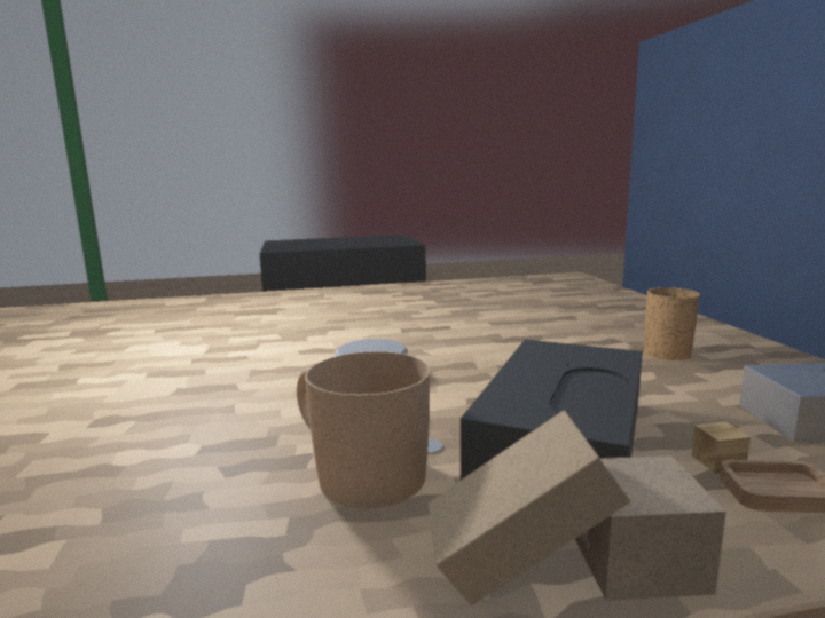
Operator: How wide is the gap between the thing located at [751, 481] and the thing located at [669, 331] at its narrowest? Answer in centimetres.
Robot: 27 cm
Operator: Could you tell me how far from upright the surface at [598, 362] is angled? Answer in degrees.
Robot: 89 deg
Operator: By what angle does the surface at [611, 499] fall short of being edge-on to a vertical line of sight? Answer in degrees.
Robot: 0 deg
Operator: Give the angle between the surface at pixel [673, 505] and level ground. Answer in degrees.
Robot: 0 deg
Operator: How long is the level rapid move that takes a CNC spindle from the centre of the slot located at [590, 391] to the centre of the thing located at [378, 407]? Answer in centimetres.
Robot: 18 cm
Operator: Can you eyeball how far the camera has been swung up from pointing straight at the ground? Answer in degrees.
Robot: 76 deg
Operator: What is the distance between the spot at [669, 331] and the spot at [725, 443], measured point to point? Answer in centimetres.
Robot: 27 cm
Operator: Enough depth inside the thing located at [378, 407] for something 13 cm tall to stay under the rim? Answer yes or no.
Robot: no
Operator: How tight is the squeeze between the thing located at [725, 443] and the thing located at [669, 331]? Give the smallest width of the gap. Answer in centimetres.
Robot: 23 cm
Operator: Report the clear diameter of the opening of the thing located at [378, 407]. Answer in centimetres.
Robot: 9 cm
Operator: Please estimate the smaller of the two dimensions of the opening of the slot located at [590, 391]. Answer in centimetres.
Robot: 5 cm
